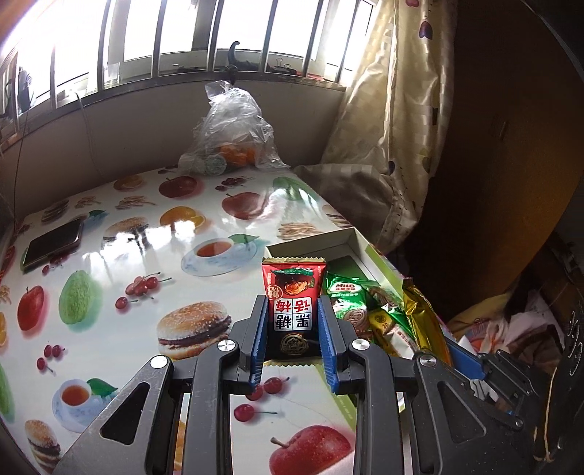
**Depth of the spot at column 326, row 393 from the viewer?**
195 mm

**Depth of the spot at column 299, row 57 from the viewer?**
485 mm

**Depth of the spot at column 240, row 312 from the viewer?**
247 mm

**Depth of the spot at column 270, row 286 from the viewer?**
125 mm

